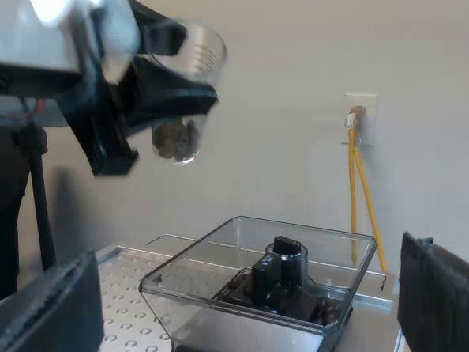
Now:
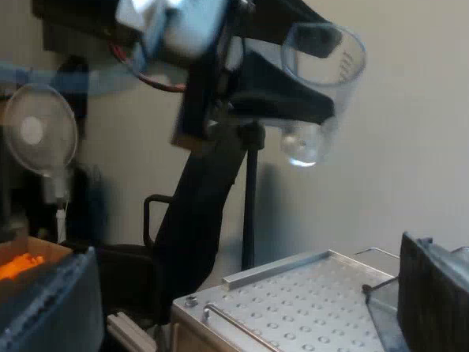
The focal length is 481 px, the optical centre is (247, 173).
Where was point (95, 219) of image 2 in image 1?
out of view
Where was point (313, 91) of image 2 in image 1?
moved
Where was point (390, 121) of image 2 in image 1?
hidden
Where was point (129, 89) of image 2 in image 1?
out of view
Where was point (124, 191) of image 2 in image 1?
out of view
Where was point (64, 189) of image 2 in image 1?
out of view
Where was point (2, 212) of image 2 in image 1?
out of view
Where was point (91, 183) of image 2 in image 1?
out of view
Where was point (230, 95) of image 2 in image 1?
moved
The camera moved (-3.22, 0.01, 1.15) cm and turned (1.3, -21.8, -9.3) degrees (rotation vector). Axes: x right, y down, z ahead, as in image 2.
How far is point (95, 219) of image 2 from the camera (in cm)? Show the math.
Same point in image 1: out of view, so can't triangulate
Estimated depth ≈ 187.2 cm
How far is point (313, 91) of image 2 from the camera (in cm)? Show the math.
Same point in image 1: it moved, so can't triangulate
Estimated depth ≈ 30.3 cm
